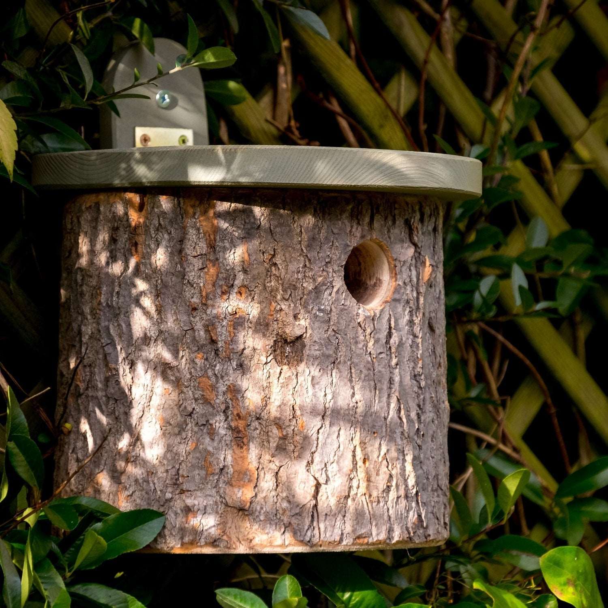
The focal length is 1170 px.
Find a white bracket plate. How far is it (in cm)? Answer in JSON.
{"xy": [162, 137], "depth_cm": 60.6}
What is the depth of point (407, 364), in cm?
54.8
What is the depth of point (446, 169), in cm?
53.5
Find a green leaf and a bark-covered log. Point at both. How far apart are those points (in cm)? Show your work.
Green leaf: at (128, 531), depth ~ 51.5 cm
Bark-covered log: at (260, 364), depth ~ 52.3 cm
Gap across the image ~ 9.3 cm
Depth gap = 52.3 - 51.5 = 0.8 cm
Straight-line distance = sqrt(gap across the image**2 + depth gap**2) = sqrt(9.3**2 + 0.8**2) = 9.3 cm
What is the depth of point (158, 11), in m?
0.634
